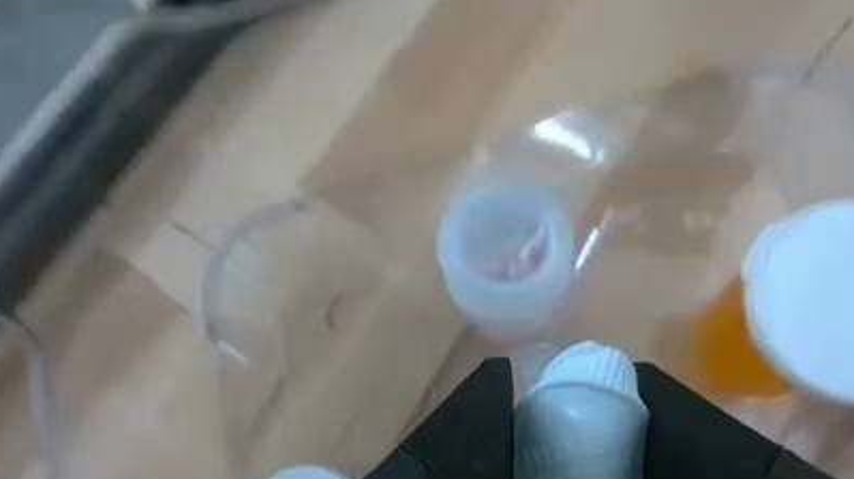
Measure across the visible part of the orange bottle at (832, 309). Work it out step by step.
Physical size ≈ 4.4 cm
Opposite edges: (824, 398), (843, 200)
Size in the image = sqrt((843 - 824)^2 + (398 - 200)^2) = 199 px
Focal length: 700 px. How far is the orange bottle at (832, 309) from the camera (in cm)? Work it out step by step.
Depth = focal length * physical size / size in the image = 700 * 4.4 / 199 = 15.5 cm
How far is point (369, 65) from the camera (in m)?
0.250
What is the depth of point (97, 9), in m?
0.255
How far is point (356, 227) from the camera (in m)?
0.235
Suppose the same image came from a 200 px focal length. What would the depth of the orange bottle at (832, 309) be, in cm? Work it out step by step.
Depth = focal length * physical size / size in the image = 200 * 4.4 / 199 = 4.4 cm
